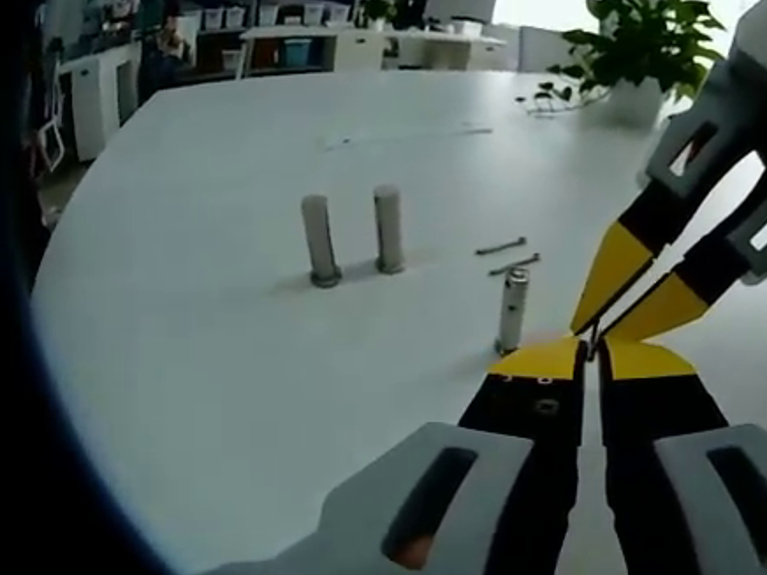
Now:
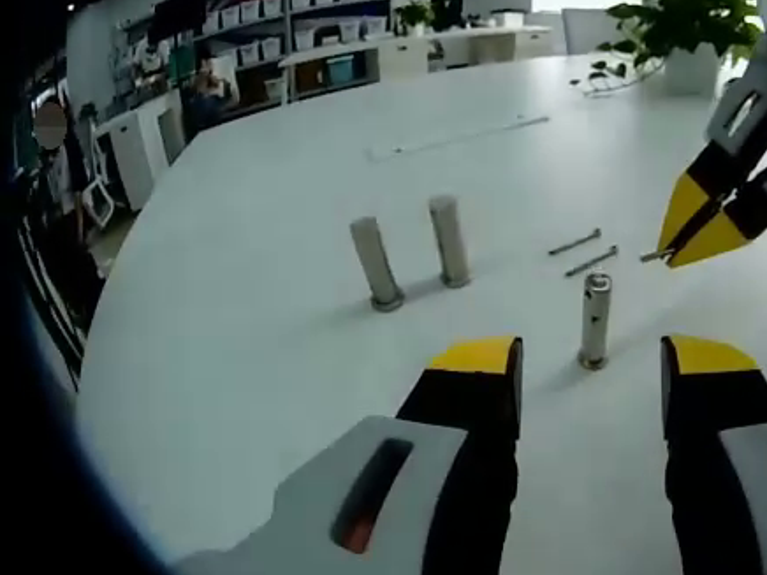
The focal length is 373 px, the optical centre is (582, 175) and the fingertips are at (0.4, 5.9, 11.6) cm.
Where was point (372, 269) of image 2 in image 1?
[315, 246]
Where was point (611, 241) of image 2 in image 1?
[534, 249]
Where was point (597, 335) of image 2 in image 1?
[513, 325]
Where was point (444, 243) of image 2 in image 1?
[383, 231]
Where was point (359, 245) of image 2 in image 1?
[307, 221]
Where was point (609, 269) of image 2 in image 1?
[529, 269]
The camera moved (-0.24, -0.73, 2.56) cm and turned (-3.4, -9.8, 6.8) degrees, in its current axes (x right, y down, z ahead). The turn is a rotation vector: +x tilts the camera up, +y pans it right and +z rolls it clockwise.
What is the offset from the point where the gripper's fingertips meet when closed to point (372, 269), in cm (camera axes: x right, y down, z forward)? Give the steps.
Match in image 1: (315, 246)
Lens distortion: too large to triangulate
Estimated depth ~ 20.5 cm
Right of the camera ~ -13.4 cm
Down from the camera ~ 6.0 cm
Offset = (right, down, depth) - fingertips = (-13.4, 6.0, 20.5) - (0.4, 5.9, 11.6) = (-13.8, 0.1, 8.9) cm
Between the fingers? no
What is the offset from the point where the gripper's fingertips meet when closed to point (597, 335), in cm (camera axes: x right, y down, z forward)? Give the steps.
Match in image 1: (513, 325)
Lens distortion: small
Corrected for the turn = (513, 325) rotated by (3.4, 9.8, -6.8) degrees = (594, 301)
Disparity in y = 301 - 335 = -34 px
Pixels from centre = 301 - 175 = 126 px
Depth = (focal length * move down - pixels from centre * move ahead) / disparity = (373 * (-0.73) - 126 * 2.56) / (-34) = (-272.29 - 322.56) / (-34) = -594.85 / (-34) = 17.5 cm
Right of the camera ~ 0.8 cm
Down from the camera ~ 8.0 cm
Offset = (right, down, depth) - fingertips = (0.8, 8.0, 17.5) - (0.4, 5.9, 11.6) = (0.4, 2.1, 5.9) cm
Between the fingers? no
